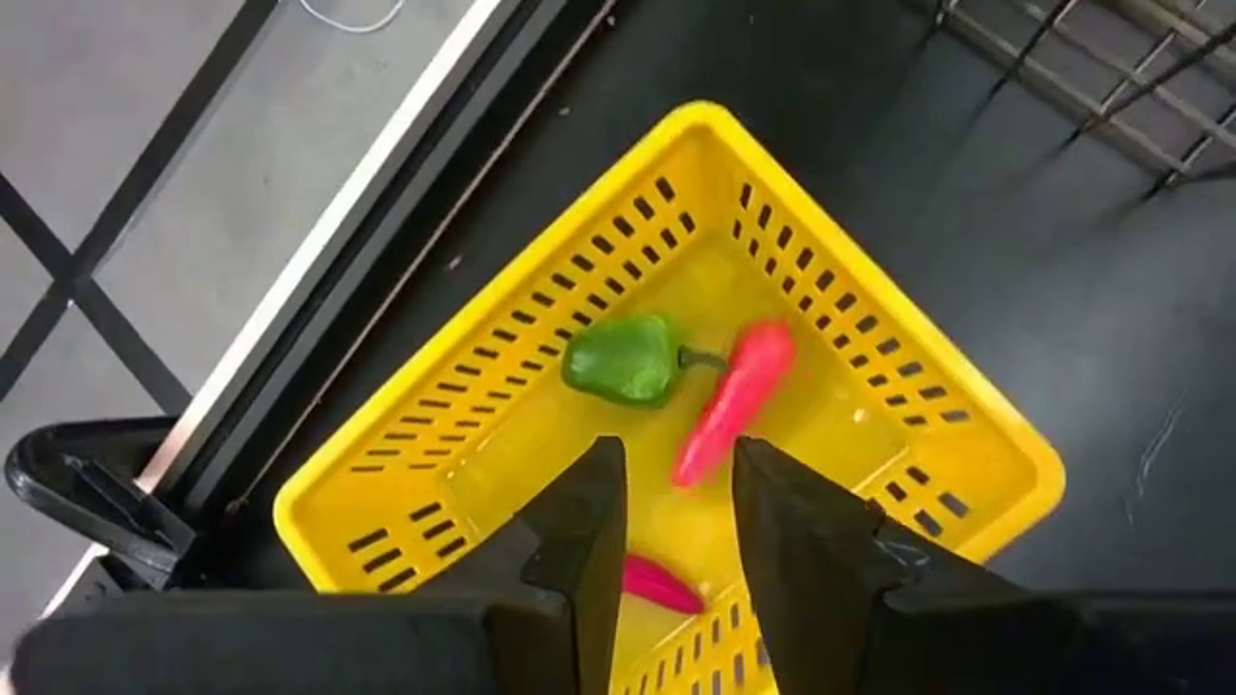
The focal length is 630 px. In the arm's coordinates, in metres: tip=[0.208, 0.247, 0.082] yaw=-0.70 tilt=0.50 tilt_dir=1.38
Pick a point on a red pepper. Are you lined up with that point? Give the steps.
Red pepper: at (761, 360)
Going straight down, the gripper lands at: (723, 440)
Error right in the image ≈ 0.012 m
Error up in the image ≈ 0.022 m
Image right, in the arm's axes = (cos(yaw), sin(yaw)) = (cos(-0.70), sin(-0.70)) = (0.765, -0.644)
Image up, in the arm's axes = (-sin(yaw), cos(yaw)) = (0.644, 0.765)
Move = error right × image right + error up × image up = 0.012 × (0.765, -0.644) + 0.022 × (0.644, 0.765) = (0.023, 0.009) m
Target = tip + move = (0.208, 0.247) + (0.023, 0.009) = (0.231, 0.256) m
Distance to move = √(0.023² + 0.009²) = 0.025 m
Lined up (within 0.02 m)? 0.025 ≥ 0.02, so no
